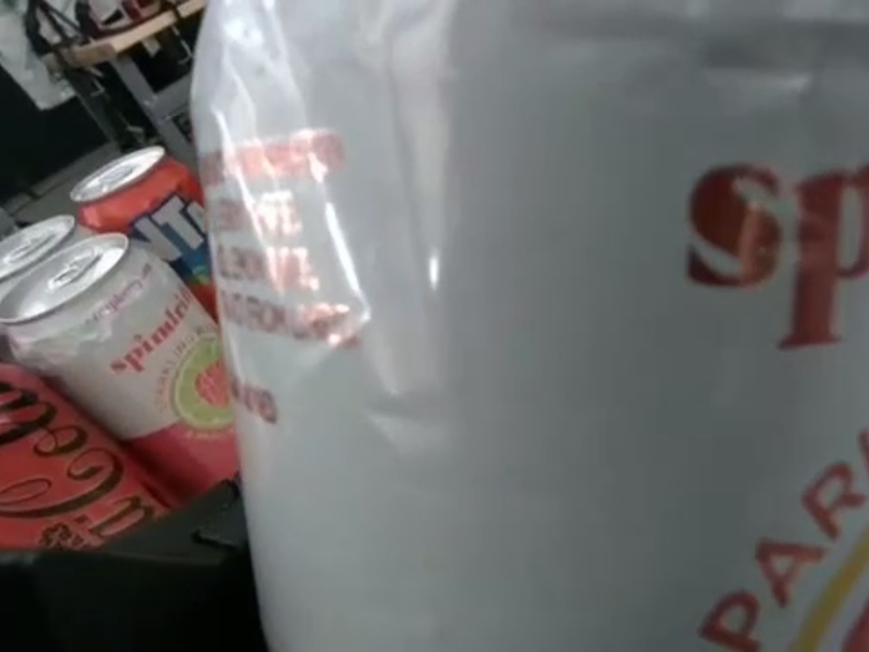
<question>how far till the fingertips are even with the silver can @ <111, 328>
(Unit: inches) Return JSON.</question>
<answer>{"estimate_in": 4.3}</answer>
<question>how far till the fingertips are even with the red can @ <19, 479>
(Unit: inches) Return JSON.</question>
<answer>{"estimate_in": 2.4}</answer>
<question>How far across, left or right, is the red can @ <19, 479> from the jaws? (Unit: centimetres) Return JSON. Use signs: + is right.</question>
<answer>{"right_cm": -16.0}</answer>
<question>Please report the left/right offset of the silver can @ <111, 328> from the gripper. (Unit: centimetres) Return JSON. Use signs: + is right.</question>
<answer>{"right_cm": -15.3}</answer>
